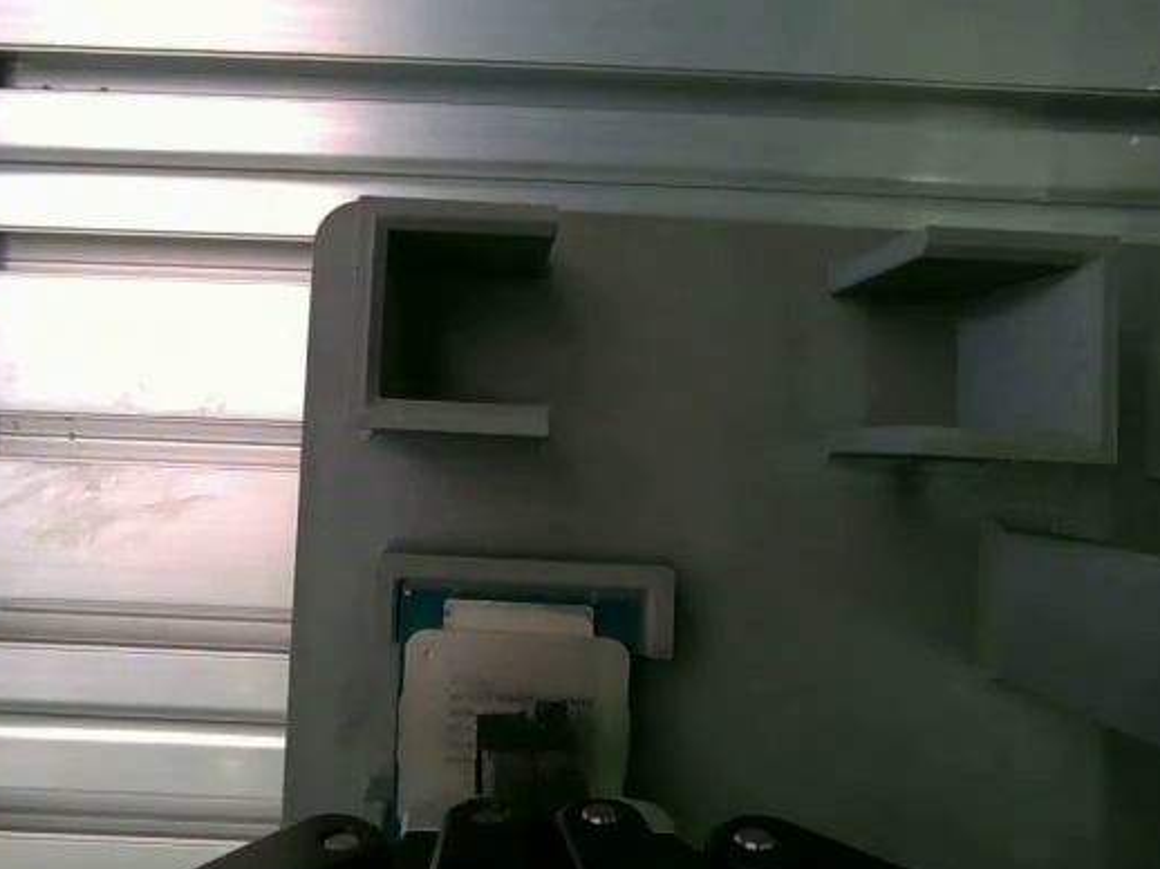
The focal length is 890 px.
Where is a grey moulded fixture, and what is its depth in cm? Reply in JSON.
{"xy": [993, 325], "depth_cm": 17.1}
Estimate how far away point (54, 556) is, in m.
0.190
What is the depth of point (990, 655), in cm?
18.1
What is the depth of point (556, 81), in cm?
19.5
